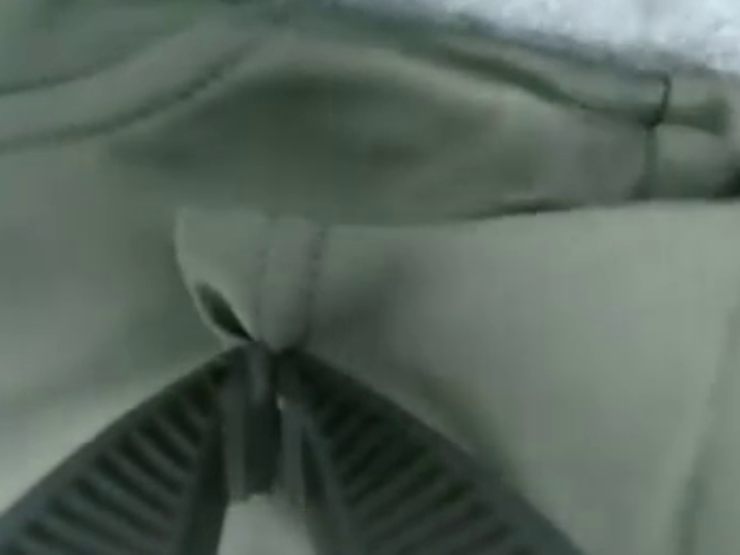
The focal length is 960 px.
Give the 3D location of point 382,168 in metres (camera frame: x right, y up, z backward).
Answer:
(0.002, 0.014, -0.125)

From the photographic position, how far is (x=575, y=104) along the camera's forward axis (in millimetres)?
121

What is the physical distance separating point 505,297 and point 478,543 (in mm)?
45

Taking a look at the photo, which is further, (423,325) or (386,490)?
(423,325)

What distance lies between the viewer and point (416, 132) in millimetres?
123

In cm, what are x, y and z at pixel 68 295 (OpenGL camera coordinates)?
(-4.2, -0.3, -13.4)

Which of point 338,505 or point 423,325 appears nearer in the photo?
point 338,505

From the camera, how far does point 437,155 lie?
12.4 cm

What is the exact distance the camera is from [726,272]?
0.421 ft

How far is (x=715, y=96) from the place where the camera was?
12.0 cm

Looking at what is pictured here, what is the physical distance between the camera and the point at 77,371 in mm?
138

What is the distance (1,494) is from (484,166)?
0.283ft

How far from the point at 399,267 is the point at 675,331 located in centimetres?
3.7

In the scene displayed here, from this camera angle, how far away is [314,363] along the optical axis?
0.429 ft

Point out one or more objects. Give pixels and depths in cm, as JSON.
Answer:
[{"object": "olive shirt", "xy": [18, 248], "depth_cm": 13.2}]

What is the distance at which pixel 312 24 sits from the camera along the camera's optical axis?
0.392 ft
